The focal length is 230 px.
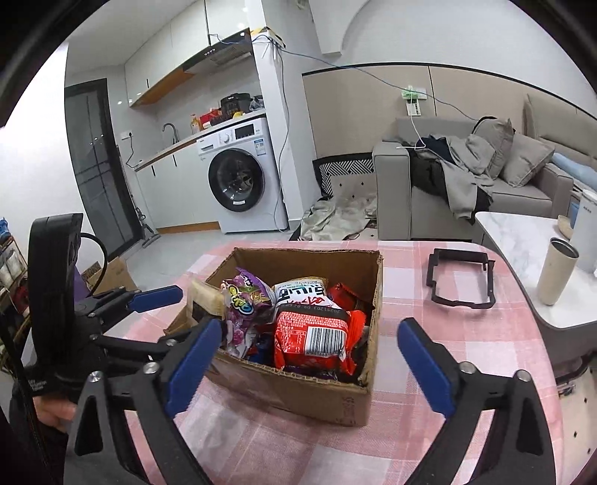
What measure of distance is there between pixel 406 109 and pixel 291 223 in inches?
60.47

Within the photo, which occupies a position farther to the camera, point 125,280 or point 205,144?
point 205,144

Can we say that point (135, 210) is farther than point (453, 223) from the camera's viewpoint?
Yes

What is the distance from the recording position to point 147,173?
81.73 inches

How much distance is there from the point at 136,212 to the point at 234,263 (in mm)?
2939

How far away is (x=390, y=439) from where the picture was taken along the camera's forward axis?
16.7 centimetres

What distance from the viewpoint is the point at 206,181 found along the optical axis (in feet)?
6.212

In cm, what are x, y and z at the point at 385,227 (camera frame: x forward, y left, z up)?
(150.1, -52.2, 22.0)

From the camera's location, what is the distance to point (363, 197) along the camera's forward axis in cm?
207.5

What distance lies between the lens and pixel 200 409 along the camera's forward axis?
225mm

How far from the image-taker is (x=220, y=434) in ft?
0.636

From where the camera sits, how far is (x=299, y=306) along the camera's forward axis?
190 millimetres

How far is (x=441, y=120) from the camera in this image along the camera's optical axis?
57.12 inches

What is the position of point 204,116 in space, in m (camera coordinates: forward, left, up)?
(1.904, 1.117, 1.513)

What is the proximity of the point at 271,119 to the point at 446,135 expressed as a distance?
1.462m

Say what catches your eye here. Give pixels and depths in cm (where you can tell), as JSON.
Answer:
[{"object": "washing machine", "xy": [239, 175], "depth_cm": 178.1}, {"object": "white side table", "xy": [522, 231]}, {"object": "open cardboard box", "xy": [299, 392], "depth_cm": 16.3}, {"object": "grey sofa", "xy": [522, 197]}, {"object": "purple candy bag", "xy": [246, 295]}, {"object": "red noodle packet", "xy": [313, 332], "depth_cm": 16.5}]

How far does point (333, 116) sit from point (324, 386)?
228.6cm

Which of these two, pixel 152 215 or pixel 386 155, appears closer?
pixel 386 155
